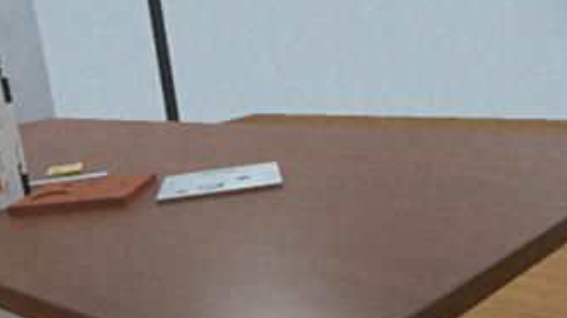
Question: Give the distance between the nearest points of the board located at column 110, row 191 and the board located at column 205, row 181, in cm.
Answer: 1.8

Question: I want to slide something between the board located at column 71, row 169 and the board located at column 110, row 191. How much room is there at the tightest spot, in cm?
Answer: 10.1

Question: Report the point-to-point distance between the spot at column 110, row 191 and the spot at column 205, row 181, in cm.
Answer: 13.0

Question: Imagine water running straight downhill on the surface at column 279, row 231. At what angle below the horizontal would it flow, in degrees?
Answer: 0

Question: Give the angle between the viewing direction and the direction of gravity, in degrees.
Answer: 79

